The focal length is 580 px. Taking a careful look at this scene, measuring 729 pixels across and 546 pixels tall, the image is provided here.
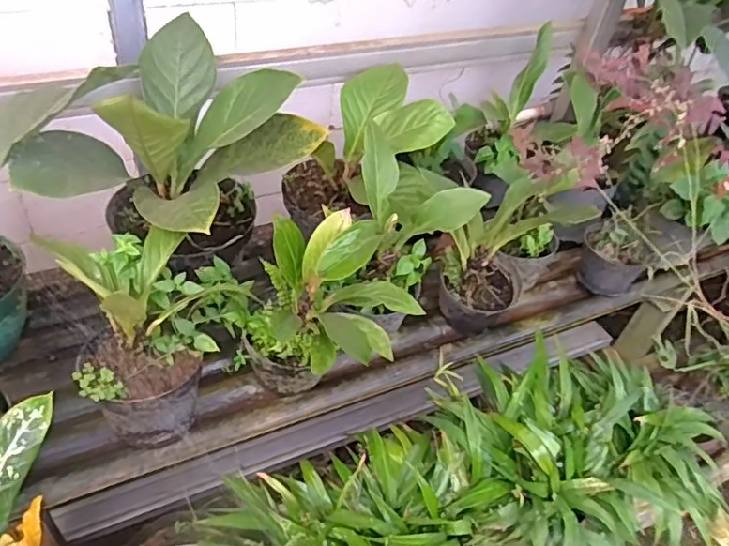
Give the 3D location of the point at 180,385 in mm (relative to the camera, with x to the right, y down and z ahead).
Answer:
(-277, 169, 857)

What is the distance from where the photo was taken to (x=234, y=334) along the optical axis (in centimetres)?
97.5

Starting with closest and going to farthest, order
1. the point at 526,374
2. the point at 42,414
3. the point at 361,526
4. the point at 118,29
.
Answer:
1. the point at 42,414
2. the point at 361,526
3. the point at 526,374
4. the point at 118,29

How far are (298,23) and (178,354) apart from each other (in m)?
1.06

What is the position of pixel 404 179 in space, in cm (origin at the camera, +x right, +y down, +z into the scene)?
(7.6, -17.9, 114.5)

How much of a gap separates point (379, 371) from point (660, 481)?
57.3cm

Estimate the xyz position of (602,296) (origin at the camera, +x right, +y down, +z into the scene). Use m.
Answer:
(0.536, 0.057, 1.350)

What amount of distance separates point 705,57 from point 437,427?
1.20 m

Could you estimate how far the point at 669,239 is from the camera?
51.38 inches

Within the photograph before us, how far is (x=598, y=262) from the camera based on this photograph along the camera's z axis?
4.321ft

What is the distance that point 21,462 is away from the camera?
24.35 inches

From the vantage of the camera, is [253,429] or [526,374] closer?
[253,429]

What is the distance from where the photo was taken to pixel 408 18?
5.710 ft

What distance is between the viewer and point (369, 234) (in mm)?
905

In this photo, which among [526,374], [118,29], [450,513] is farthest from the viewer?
[118,29]

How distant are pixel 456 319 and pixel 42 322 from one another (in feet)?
2.68

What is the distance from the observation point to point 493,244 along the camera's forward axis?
1.07m

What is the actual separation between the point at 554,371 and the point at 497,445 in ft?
0.66

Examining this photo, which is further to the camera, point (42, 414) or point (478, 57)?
point (478, 57)

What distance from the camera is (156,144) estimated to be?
3.008ft

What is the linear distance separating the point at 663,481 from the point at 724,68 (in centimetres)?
102.2

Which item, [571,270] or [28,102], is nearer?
[28,102]

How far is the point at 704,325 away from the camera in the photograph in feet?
4.43
